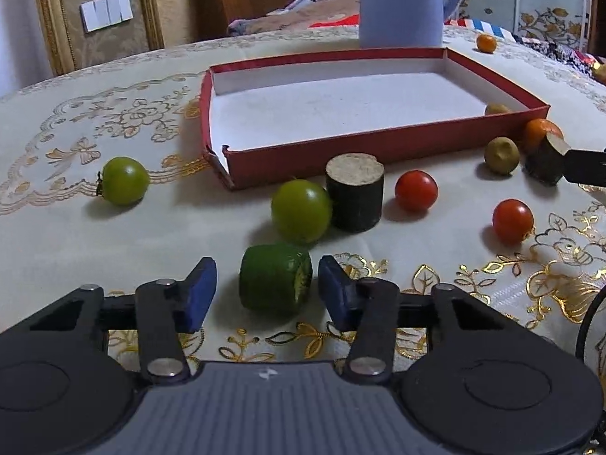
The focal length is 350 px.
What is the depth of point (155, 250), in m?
0.191
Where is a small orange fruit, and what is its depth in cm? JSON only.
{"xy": [486, 43], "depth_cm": 53.0}
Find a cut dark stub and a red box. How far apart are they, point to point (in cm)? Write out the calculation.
Cut dark stub: at (353, 174), depth ≈ 18.5 cm
Red box: at (276, 117), depth ≈ 32.0 cm
Gap across the image ≈ 6.8 cm
Depth gap = 32.0 - 18.5 = 13.5 cm
Straight-line distance = √(gap across the image² + depth gap²) = √(6.8² + 13.5²) = 15.1 cm
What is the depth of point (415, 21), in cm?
46.3
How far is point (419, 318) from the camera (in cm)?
9.3
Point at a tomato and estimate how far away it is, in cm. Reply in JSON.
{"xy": [417, 190], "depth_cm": 19.2}
